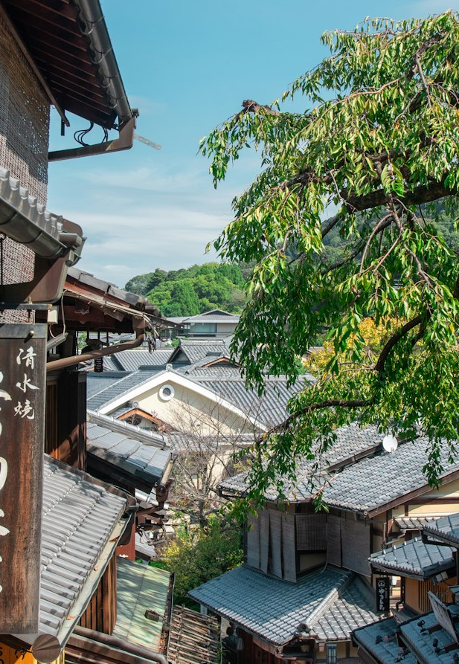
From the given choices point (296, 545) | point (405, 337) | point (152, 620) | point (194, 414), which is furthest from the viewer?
point (194, 414)

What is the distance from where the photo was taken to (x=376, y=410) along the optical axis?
12.7 meters

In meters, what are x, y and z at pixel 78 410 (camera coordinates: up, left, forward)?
(-1.10, 2.12, 13.15)

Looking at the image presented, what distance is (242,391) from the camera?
183 ft

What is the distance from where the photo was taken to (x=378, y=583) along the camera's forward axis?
910 inches

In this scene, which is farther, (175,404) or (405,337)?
(175,404)

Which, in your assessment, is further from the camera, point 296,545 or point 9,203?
point 296,545

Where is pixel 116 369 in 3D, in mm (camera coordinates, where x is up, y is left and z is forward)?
(-3161, 9477, 78285)

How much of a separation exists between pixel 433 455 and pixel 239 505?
9.38ft

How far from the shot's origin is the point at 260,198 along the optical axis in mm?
10408

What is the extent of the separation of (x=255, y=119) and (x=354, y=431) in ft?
73.1

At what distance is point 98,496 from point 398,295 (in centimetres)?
431

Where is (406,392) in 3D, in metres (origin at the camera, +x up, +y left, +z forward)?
(-0.77, -2.24, 11.67)

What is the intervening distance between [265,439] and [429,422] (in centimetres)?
224

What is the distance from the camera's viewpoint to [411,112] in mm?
10205

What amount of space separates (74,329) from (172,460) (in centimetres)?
803

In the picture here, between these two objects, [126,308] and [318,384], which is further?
[318,384]

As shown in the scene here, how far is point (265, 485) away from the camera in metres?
12.5

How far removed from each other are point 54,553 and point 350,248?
573 cm

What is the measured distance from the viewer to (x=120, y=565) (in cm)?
1798

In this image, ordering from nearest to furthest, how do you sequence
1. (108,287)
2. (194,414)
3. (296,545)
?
(108,287)
(296,545)
(194,414)

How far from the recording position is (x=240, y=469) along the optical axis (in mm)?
35734

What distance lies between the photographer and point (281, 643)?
23923 millimetres
